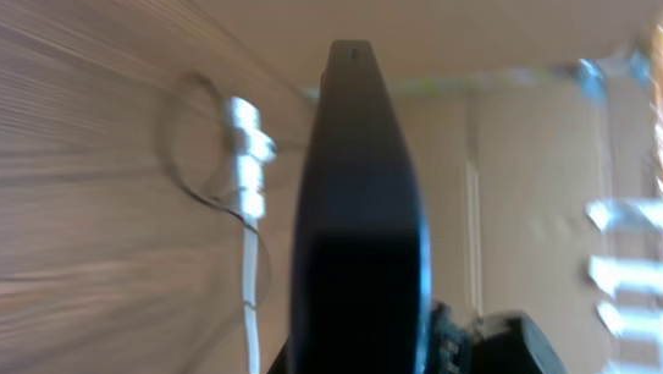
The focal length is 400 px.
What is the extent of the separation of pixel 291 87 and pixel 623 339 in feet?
3.34

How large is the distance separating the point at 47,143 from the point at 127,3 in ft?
0.71

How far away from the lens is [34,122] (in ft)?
1.19

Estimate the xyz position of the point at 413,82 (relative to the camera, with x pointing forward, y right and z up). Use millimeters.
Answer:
(1068, 218, 278)

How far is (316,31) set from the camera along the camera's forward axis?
0.74 m

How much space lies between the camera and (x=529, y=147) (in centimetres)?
100.7

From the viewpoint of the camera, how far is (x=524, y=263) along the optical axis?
99.7 centimetres

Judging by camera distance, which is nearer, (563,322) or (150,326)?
(150,326)

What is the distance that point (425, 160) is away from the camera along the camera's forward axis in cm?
107.1

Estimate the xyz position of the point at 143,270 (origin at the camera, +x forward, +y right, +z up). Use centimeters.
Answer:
(48.0, -23.1, -10.3)

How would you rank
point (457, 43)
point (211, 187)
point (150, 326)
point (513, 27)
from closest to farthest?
point (150, 326) → point (211, 187) → point (513, 27) → point (457, 43)

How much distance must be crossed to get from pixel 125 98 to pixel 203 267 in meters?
0.27

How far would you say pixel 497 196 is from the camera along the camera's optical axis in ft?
3.35

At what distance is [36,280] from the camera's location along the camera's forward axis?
351 millimetres

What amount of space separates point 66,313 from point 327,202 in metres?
0.43

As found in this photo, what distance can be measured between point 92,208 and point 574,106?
3.447 feet

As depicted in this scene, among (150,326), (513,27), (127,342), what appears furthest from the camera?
(513,27)

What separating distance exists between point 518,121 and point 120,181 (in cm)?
92.8

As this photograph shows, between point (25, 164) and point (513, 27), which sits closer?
point (25, 164)

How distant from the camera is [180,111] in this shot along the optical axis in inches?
22.62

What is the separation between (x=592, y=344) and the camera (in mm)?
950

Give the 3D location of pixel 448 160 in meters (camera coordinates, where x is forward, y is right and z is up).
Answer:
(1.056, 0.310, 0.069)

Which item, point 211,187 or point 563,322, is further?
point 563,322
